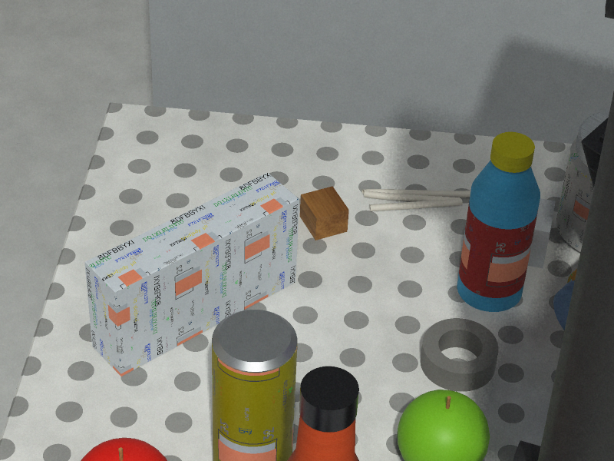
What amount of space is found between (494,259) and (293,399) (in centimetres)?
22.5

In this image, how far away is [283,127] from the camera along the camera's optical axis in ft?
4.205

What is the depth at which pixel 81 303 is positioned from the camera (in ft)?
3.655

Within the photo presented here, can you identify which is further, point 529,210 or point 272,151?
point 272,151

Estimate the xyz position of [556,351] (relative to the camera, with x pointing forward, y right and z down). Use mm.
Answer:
(1095, 185, 90)

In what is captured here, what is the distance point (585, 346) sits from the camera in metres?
0.642

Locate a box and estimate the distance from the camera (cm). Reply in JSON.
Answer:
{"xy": [192, 273], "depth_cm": 104.7}

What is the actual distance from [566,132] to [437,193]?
1.332ft

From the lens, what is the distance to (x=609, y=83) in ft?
5.018

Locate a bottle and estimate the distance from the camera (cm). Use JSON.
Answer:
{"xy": [500, 226], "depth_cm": 106.5}

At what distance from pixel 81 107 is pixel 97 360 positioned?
130.4 cm

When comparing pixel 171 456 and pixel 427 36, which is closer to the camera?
pixel 171 456

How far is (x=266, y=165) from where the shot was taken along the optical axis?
1.242 meters

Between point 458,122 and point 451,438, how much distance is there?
0.670 m

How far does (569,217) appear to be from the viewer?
1.162 metres

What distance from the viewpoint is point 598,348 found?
631 millimetres

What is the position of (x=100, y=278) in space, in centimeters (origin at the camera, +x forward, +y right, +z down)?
(101.4, -14.2, 3.3)

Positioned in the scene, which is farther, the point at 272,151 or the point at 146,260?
the point at 272,151

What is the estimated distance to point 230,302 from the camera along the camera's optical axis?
3.601 feet
